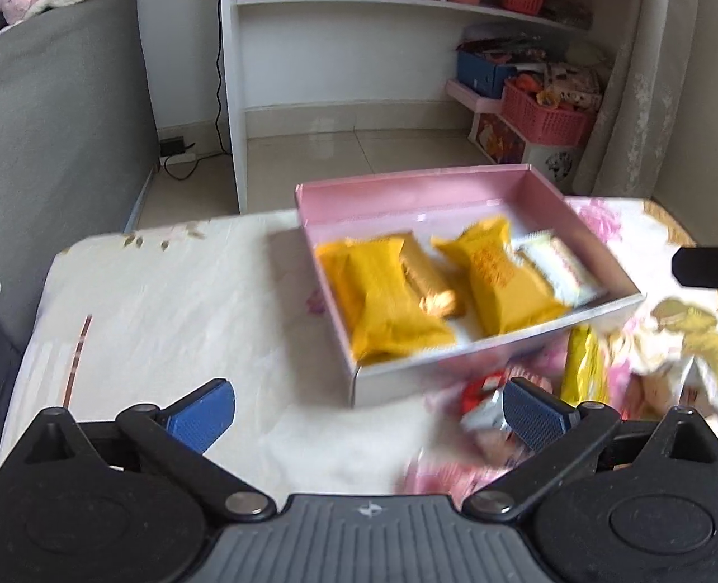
Pixel (495, 473) is at a depth of 21.0 centimetres.
In terms of distance to the camera, between pixel (232, 19) and pixel (292, 71) the larger belongs to pixel (292, 71).
Comparing pixel (428, 98) with pixel (430, 232), the object at greater depth is pixel (428, 98).
